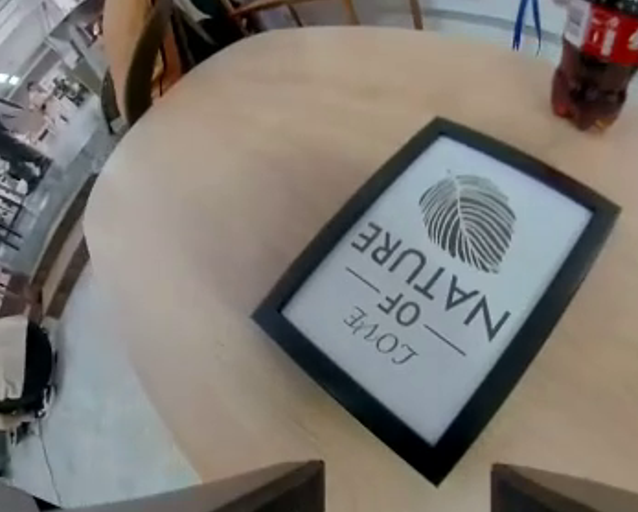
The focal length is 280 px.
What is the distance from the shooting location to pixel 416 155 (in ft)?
0.667

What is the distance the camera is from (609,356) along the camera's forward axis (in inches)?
3.61

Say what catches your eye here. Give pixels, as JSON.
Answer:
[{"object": "bottle", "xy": [602, 34]}]

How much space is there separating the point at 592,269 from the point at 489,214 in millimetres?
75

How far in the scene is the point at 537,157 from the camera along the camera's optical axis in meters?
0.170

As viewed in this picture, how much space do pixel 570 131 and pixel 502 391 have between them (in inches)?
8.65

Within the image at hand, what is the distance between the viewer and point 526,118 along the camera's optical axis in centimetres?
19.2

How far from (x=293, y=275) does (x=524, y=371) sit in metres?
0.158

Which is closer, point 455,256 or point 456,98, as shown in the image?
point 455,256

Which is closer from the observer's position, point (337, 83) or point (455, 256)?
point (455, 256)

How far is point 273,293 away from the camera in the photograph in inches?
7.85

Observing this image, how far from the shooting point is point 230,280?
0.234 meters

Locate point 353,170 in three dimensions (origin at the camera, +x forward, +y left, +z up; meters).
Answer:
(0.232, -0.026, 0.070)

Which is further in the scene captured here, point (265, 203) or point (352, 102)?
point (352, 102)

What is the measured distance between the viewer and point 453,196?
6.95 inches

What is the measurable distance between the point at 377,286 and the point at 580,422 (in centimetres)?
14.4

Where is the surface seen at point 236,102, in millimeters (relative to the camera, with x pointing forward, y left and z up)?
(407, 124, 218)

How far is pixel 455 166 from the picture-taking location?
18.7 centimetres
